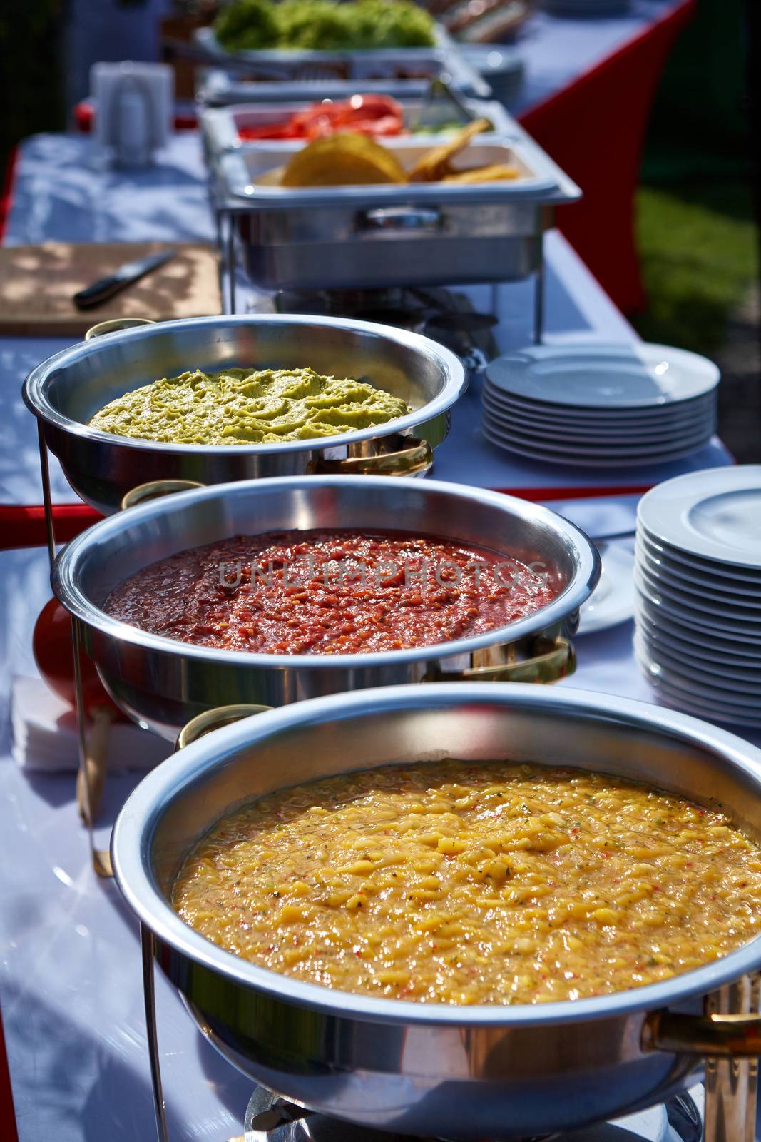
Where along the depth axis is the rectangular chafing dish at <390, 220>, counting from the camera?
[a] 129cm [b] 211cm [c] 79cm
[b] 211cm
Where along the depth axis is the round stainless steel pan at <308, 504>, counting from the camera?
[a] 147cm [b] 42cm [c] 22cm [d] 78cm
[a] 147cm
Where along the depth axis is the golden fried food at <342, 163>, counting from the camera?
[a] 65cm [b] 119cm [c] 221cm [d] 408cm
[c] 221cm
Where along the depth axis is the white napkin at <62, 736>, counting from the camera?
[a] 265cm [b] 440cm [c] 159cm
[c] 159cm
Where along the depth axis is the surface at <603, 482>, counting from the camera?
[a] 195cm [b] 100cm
[a] 195cm
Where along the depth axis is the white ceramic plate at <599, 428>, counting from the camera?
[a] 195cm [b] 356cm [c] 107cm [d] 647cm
[a] 195cm
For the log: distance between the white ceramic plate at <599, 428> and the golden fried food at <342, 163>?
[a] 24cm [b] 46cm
[b] 46cm
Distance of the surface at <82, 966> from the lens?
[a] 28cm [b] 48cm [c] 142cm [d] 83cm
[c] 142cm
